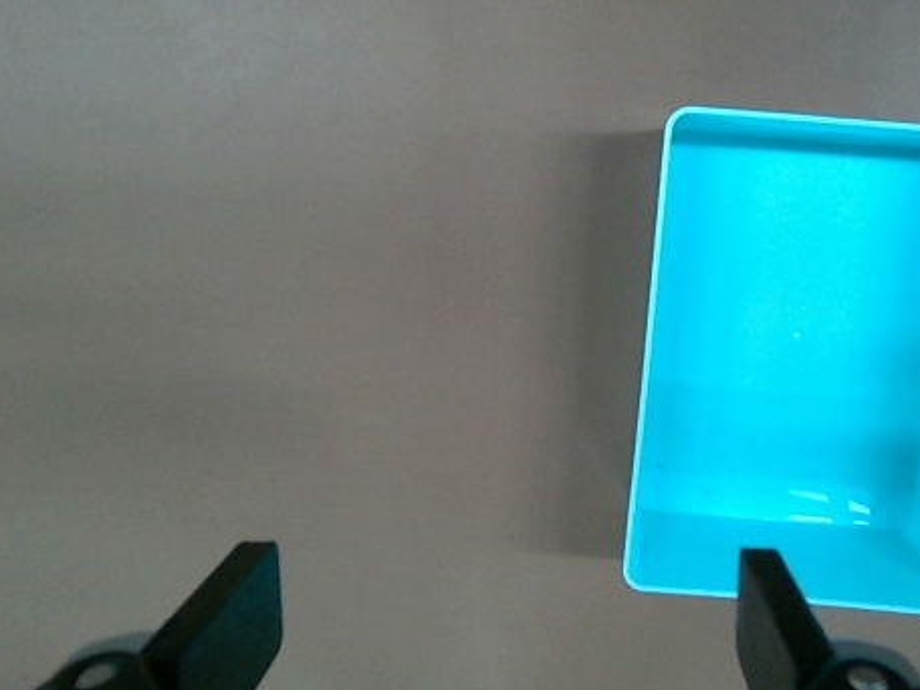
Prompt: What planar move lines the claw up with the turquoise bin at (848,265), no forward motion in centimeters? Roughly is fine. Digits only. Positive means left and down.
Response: [-21, -2]

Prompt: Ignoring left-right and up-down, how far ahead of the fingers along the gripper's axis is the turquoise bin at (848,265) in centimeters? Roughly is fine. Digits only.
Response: 39

